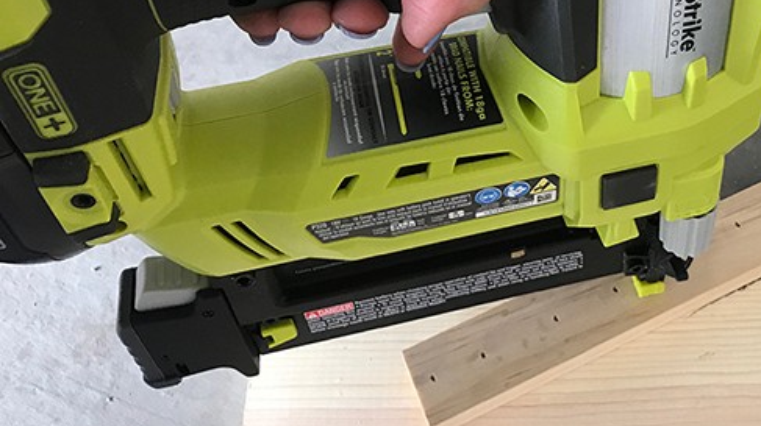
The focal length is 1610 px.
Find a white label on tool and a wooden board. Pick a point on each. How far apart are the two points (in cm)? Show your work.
White label on tool: pixel (439, 292), depth ≈ 61.2 cm
Wooden board: pixel (622, 314), depth ≈ 63.0 cm
Difference in the image plane ≈ 7.1 cm
Depth difference = 63.0 - 61.2 = 1.8 cm
Straight-line distance = sqrt(difference in the image plane^2 + depth difference^2) = sqrt(7.1^2 + 1.8^2) = 7.3 cm
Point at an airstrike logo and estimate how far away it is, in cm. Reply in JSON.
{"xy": [686, 5], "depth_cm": 50.4}
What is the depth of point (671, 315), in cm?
63.2
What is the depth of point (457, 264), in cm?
60.2
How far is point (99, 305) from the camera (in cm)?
72.1
